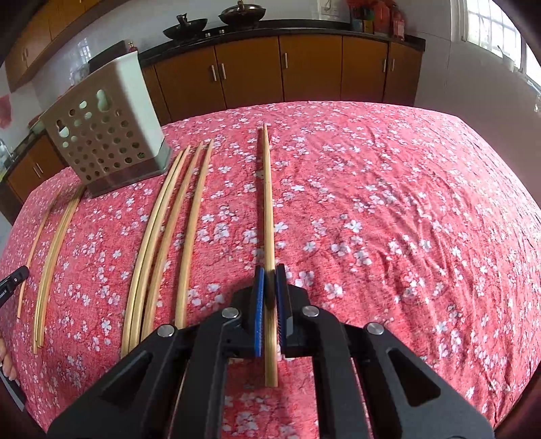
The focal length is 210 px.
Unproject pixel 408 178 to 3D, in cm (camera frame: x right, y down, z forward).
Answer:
(14.5, -4.3, 18.0)

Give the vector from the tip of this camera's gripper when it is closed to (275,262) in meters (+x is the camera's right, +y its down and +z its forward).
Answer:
(0.002, -0.008, 0.006)

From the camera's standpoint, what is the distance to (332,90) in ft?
3.937

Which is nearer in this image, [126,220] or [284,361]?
[284,361]

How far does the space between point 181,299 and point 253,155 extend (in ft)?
0.523

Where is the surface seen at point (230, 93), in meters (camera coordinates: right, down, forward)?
(-0.249, -0.799, 1.131)

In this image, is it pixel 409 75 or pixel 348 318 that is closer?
pixel 348 318

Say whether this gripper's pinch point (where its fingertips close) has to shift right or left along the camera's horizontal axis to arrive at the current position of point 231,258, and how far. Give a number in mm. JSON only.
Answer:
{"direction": "left", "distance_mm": 28}

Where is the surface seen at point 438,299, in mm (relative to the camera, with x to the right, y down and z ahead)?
(118, 56, 103)

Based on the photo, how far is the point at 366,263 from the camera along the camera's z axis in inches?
5.06

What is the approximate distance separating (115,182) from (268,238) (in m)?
0.210

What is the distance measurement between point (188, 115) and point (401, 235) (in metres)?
1.416

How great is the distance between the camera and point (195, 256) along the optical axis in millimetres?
145

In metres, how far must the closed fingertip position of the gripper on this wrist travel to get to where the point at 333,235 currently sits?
0.054

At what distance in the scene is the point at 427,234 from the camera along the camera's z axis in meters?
0.136

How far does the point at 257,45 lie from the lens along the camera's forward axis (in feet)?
2.975

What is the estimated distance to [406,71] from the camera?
1.049 metres

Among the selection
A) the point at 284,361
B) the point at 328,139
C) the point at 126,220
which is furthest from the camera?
the point at 328,139

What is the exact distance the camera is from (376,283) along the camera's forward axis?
11.9cm

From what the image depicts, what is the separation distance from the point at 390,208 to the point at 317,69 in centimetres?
134.3

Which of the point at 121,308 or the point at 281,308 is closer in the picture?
the point at 281,308

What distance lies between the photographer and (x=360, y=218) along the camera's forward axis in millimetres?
154

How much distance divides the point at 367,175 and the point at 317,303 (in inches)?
5.27

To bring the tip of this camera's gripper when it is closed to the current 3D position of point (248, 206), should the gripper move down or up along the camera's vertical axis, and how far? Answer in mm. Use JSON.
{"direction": "up", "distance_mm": 47}

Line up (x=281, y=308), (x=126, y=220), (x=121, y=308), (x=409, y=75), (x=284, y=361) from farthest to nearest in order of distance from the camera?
1. (x=409, y=75)
2. (x=126, y=220)
3. (x=121, y=308)
4. (x=284, y=361)
5. (x=281, y=308)

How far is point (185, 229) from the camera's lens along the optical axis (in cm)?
16.2

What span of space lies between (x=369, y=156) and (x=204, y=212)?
181mm
